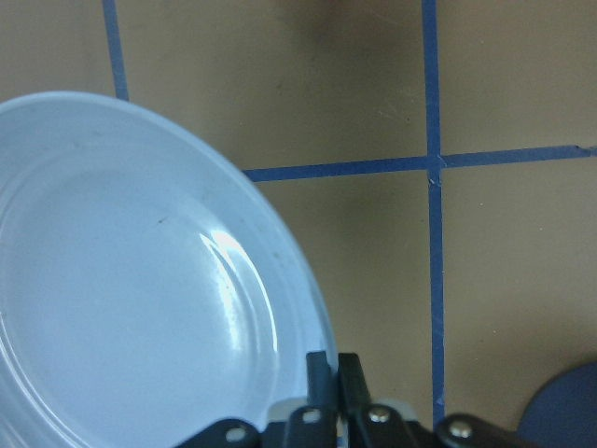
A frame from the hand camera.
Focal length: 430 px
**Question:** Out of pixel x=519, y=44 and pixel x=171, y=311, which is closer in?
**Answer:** The closer one is pixel x=171, y=311.

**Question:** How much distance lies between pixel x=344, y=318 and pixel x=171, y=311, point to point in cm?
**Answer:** Just about 19.9 centimeters.

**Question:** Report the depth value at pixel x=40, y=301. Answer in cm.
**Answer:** 18.9 centimeters.

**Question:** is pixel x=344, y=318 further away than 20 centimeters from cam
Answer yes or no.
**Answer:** Yes.

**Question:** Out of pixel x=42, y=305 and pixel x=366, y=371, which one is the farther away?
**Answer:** Pixel x=366, y=371 is more distant.

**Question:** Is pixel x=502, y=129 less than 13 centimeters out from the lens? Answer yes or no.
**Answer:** No.

